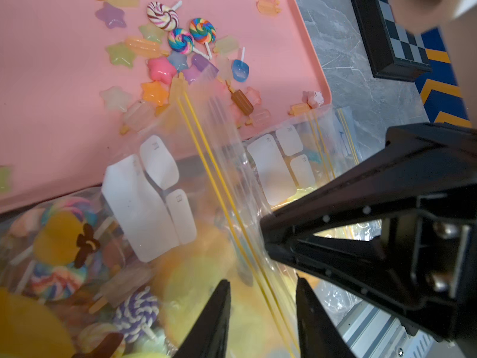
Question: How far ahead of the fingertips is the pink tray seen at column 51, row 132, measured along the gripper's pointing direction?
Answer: 8.2 cm.

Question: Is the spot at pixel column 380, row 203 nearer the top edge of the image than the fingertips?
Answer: Yes.

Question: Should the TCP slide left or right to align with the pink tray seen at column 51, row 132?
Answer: Left.

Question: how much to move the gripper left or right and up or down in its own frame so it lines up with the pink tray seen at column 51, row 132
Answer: Left: 15.7 cm and up: 4.8 cm.

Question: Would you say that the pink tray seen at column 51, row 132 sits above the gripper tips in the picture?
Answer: Yes.

